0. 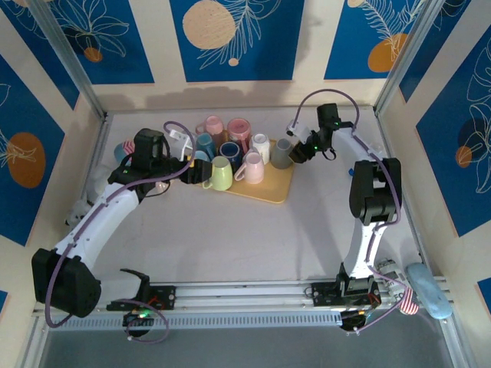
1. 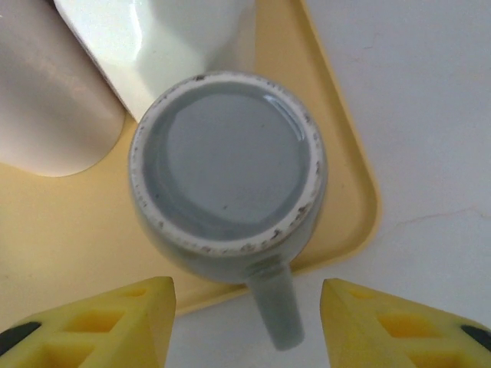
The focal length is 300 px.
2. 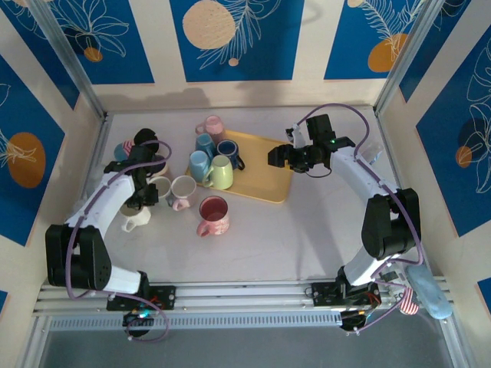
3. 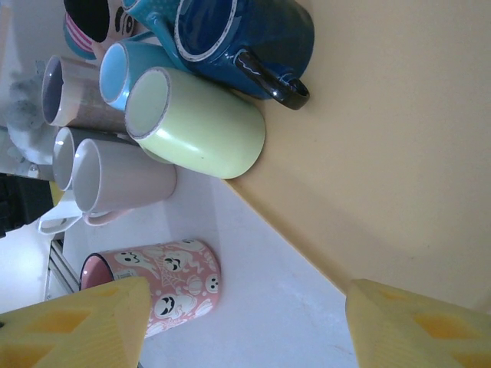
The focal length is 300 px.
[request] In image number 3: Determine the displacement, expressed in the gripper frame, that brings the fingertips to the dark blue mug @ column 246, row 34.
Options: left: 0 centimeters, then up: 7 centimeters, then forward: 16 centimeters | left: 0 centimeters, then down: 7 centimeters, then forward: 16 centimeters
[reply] left: 0 centimeters, then up: 7 centimeters, then forward: 16 centimeters
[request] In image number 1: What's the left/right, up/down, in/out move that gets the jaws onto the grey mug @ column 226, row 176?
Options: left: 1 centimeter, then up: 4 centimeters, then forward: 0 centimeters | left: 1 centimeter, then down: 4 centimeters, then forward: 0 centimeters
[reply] left: 1 centimeter, then up: 4 centimeters, then forward: 0 centimeters
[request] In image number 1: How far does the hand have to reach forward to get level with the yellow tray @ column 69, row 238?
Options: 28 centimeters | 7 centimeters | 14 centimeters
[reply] 7 centimeters
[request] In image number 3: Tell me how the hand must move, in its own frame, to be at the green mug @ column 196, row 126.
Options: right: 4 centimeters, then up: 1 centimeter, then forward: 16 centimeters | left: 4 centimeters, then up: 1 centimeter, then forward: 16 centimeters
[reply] left: 4 centimeters, then up: 1 centimeter, then forward: 16 centimeters
